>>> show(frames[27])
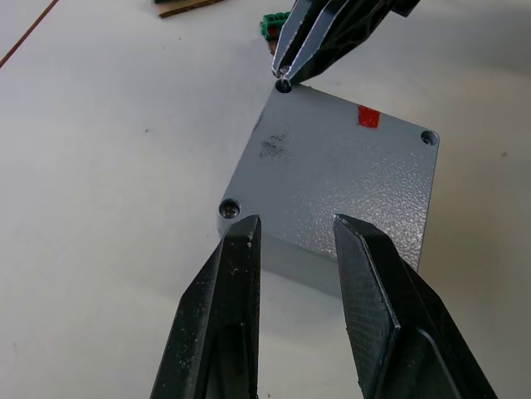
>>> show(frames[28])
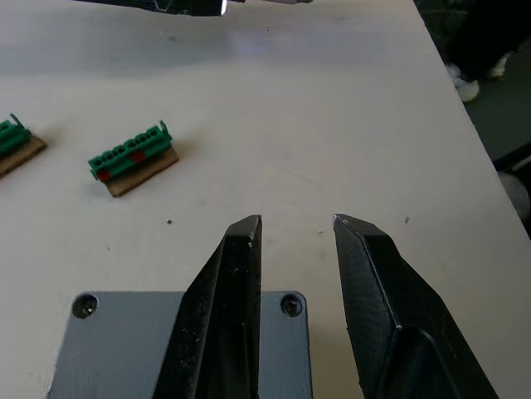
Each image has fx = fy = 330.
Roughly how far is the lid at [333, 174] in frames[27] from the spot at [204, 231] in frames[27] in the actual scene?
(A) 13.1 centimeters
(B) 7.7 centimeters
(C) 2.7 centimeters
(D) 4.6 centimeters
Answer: B
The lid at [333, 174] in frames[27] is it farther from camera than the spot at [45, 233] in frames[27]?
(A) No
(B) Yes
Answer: A
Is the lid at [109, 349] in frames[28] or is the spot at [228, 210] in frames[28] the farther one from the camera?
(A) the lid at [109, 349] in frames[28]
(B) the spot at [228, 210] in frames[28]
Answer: B
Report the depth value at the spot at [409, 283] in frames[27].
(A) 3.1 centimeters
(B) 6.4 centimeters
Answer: B
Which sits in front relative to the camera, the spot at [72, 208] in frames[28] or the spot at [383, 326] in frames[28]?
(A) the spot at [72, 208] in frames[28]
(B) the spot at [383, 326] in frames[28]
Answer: B
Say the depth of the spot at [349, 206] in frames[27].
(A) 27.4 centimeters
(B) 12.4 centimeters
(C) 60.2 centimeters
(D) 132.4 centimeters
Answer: B
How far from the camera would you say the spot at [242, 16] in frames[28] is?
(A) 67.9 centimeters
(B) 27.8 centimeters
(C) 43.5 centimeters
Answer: B
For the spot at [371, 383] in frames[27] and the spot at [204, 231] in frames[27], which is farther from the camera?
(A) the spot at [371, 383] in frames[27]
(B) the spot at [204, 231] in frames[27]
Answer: B
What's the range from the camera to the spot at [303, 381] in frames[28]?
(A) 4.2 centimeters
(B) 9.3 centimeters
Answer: B
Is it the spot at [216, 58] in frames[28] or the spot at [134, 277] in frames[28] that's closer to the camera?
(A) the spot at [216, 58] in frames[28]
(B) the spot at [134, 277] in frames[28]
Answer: B
